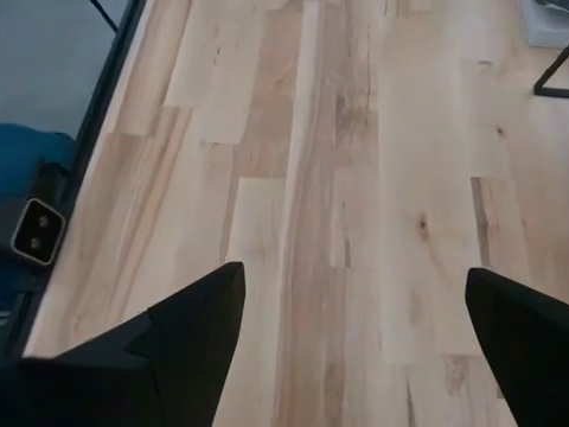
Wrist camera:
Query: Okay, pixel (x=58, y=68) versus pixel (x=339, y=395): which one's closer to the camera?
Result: pixel (x=339, y=395)
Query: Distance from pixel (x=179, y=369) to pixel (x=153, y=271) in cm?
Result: 28.0 centimetres
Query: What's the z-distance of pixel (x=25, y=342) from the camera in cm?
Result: 31.3 centimetres
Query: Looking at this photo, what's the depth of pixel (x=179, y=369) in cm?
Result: 7.0 centimetres
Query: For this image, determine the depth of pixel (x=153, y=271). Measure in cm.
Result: 33.4 centimetres
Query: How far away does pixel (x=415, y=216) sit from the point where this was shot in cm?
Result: 34.6 centimetres
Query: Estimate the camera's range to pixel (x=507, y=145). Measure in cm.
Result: 37.5 centimetres
